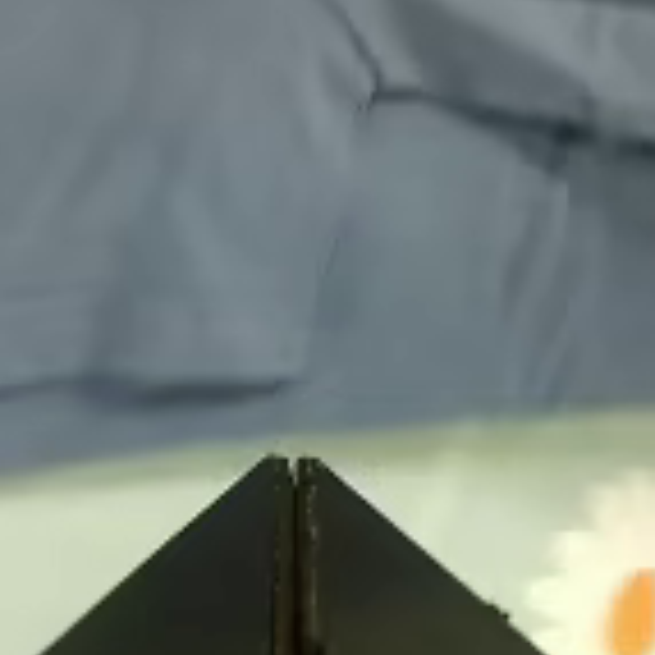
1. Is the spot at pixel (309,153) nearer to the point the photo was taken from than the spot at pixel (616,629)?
yes
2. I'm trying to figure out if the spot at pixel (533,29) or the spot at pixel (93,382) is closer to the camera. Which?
spot at pixel (93,382)
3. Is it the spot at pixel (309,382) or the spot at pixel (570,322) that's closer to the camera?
spot at pixel (309,382)
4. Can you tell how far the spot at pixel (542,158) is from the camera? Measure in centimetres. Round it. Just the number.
38
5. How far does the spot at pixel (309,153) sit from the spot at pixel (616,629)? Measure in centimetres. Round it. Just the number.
22
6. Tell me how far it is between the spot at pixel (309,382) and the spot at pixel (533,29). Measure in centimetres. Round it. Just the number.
15
